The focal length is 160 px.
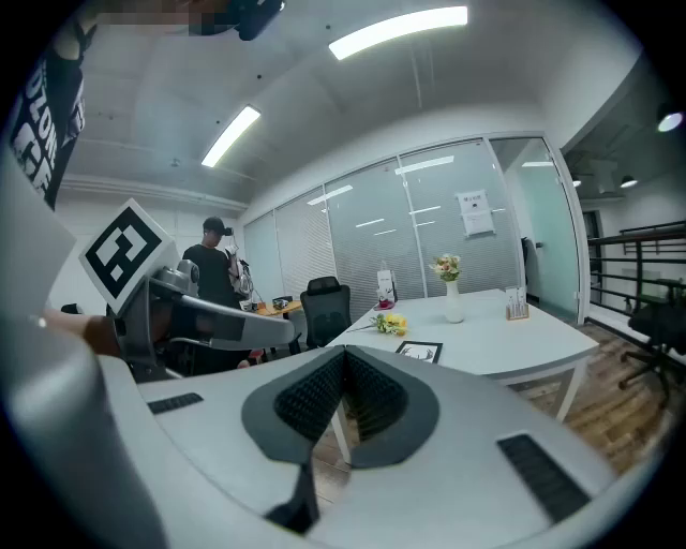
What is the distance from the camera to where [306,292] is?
5.536ft

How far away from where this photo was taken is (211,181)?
2.611 meters

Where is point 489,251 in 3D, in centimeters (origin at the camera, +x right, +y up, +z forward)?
(154.1, 20.4, 138.6)

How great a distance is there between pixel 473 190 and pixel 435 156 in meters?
0.610

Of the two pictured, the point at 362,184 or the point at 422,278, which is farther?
the point at 362,184

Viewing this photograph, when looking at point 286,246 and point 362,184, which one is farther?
point 286,246

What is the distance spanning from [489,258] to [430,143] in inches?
60.06

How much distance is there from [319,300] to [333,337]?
39.3cm

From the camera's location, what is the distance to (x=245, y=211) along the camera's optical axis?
332.8 centimetres

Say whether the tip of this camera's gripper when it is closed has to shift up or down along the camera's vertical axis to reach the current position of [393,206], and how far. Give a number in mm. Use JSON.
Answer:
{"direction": "up", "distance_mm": 837}

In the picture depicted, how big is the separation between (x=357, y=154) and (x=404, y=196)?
96.6 centimetres

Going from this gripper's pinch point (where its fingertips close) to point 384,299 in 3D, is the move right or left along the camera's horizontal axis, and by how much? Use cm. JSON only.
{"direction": "right", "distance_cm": 30.7}

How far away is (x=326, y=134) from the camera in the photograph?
2.222 meters

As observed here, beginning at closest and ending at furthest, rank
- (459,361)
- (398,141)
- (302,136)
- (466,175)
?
(459,361), (466,175), (398,141), (302,136)

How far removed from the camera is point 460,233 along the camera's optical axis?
1525 millimetres

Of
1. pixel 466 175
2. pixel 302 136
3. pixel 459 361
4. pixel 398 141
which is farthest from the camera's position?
pixel 302 136

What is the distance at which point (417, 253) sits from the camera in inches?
69.51

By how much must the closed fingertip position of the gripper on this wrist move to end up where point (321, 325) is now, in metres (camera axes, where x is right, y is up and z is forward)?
(-0.232, -0.491, 1.435)

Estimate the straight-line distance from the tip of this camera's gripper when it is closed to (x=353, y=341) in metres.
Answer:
0.676

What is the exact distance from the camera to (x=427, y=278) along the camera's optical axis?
5.658 ft

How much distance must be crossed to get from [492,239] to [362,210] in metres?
1.576

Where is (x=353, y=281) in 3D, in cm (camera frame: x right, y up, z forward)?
(10.8, -14.7, 216.6)

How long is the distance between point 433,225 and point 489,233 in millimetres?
628

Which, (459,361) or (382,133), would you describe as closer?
(459,361)

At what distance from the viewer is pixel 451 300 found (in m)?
0.688

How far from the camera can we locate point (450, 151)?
4.806 ft

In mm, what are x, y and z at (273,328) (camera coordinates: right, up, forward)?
(-61, -50, 127)
